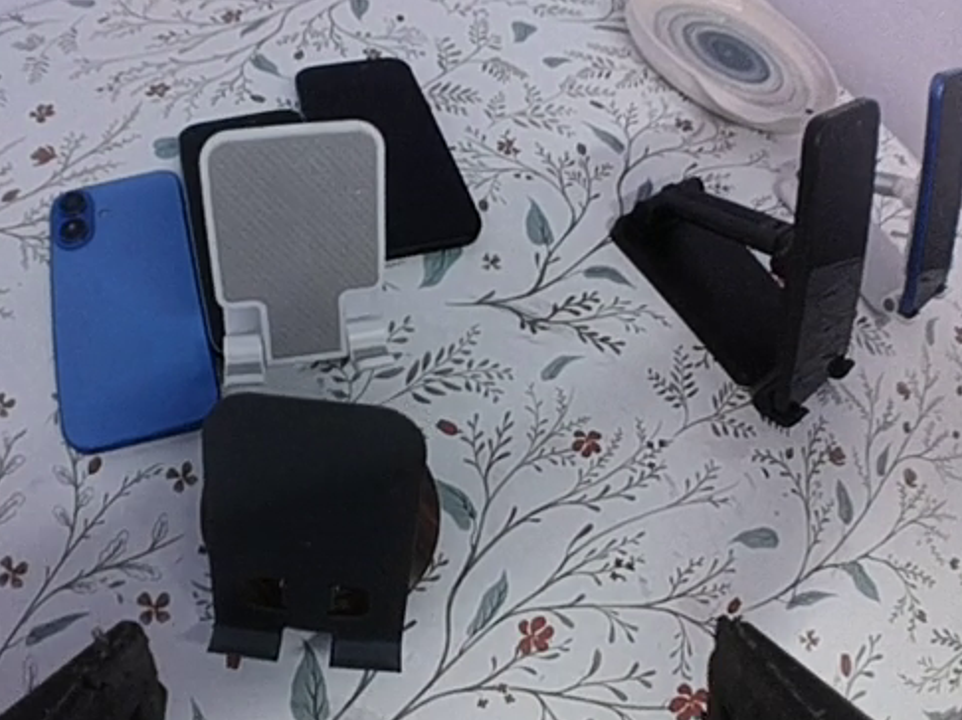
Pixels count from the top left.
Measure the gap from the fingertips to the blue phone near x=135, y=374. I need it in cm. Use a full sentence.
The blue phone near x=135, y=374 is located 21.8cm from the end effector's fingertips.
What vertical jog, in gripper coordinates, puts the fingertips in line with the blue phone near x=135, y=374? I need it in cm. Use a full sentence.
The gripper's vertical error to the blue phone near x=135, y=374, expressed in its own frame, is 4.7cm down.
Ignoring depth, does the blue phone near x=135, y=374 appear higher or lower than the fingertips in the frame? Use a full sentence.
In the frame, the blue phone near x=135, y=374 appears higher than the fingertips.
